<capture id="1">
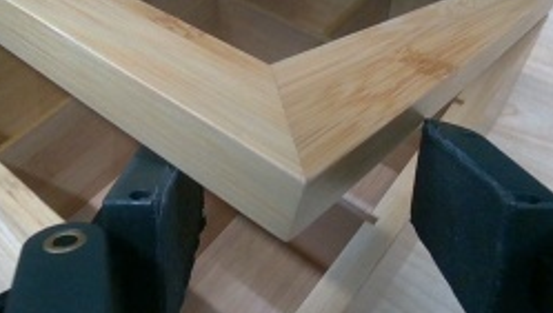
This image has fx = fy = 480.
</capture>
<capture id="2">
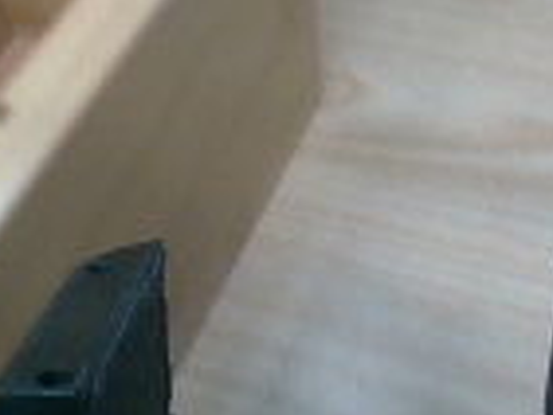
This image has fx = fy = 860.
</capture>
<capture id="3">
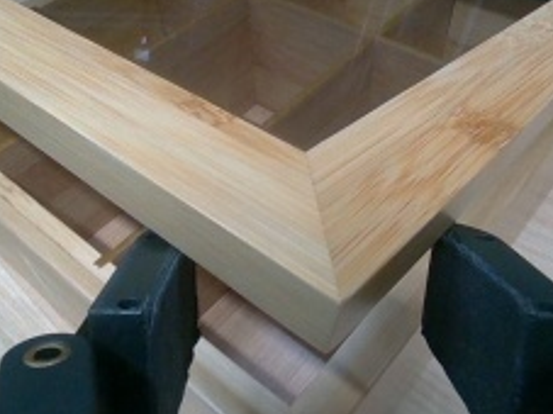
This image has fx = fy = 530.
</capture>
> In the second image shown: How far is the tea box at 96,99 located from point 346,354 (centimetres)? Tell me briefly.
My estimate is 7.9 cm.
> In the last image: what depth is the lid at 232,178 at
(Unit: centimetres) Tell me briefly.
Estimated at 9.1 cm.
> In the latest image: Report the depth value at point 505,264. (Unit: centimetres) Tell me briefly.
Around 8.2 cm.
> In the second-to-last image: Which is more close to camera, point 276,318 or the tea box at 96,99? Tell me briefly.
Pretty sure it's the tea box at 96,99.
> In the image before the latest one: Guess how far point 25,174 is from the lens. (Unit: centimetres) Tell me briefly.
Close to 10.5 cm.
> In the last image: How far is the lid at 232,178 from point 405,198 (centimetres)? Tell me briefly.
Approximately 3.0 cm.
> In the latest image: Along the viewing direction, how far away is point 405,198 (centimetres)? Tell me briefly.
Around 9.1 cm.
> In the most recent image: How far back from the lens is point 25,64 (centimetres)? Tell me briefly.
Maybe 12.8 cm.
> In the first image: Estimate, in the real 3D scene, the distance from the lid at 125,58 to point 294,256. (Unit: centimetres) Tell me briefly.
Estimated: 16.6 cm.
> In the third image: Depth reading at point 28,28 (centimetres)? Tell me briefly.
About 15.2 cm.
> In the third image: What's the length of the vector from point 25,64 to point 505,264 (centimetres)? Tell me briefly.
Straight line: 11.5 cm.
